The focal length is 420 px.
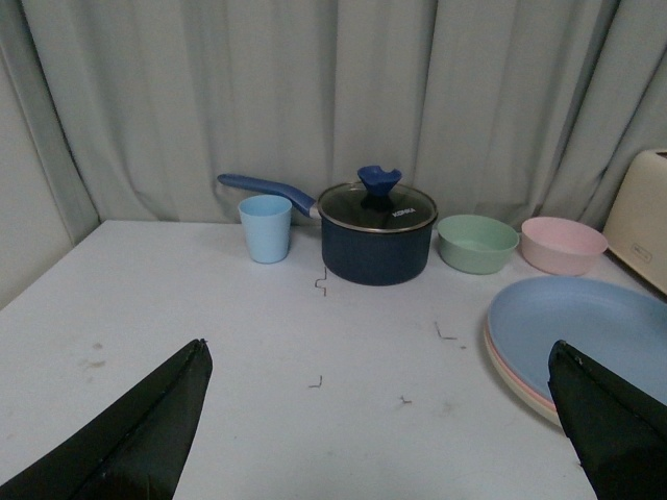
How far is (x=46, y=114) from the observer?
1.911 feet

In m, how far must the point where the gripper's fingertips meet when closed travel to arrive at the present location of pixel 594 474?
0.054

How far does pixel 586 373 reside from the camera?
86 mm

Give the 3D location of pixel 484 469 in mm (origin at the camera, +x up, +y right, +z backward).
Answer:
(-179, 127, -347)

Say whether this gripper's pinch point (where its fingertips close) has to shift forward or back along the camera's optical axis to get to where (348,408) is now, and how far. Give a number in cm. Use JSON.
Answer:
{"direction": "forward", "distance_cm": 29.5}

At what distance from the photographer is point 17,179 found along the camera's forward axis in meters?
0.544

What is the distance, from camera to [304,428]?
1.242 feet

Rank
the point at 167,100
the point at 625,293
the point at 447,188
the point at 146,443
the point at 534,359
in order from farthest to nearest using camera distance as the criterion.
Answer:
the point at 447,188 → the point at 167,100 → the point at 625,293 → the point at 534,359 → the point at 146,443

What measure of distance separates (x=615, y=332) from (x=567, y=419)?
48.8cm

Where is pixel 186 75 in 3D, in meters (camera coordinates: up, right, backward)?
(0.249, -0.203, -0.570)

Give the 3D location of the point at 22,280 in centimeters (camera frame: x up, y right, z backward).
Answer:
(-3.4, -42.5, -56.3)

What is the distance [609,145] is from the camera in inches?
24.12

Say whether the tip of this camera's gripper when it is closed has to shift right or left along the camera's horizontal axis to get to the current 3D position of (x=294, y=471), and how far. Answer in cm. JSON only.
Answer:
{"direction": "left", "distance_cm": 4.1}

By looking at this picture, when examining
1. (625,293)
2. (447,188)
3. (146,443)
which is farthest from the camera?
(447,188)

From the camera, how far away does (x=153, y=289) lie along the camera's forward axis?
1.847 feet

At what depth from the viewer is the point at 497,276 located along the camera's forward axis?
0.601 meters

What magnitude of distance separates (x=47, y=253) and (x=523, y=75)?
72.6cm

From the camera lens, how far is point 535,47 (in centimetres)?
55.0

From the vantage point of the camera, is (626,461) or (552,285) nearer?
(626,461)

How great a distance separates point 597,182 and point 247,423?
0.631 metres

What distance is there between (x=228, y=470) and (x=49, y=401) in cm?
20.2

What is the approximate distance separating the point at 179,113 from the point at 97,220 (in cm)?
26.1

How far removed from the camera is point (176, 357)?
0.294 ft

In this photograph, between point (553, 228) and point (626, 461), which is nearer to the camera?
point (626, 461)

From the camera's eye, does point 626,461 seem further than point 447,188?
No

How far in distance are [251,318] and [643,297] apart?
48.1 cm

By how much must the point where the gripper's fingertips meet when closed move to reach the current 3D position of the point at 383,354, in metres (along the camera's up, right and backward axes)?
(-0.088, 0.046, -0.359)
